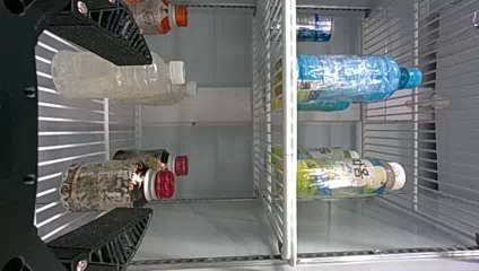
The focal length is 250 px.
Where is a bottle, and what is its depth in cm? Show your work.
Position in the image: (88, 78)
Opposite edges: (52, 74), (184, 76)
Size in the image = sqrt((184 - 52)^2 + (76 - 74)^2) = 132 px
Actual size: about 15.5 cm
Depth = focal length * actual size / size in the image = 250 * 15.5 / 132 = 29.4 cm
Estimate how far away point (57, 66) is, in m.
0.292
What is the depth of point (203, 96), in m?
0.604
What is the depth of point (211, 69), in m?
0.612
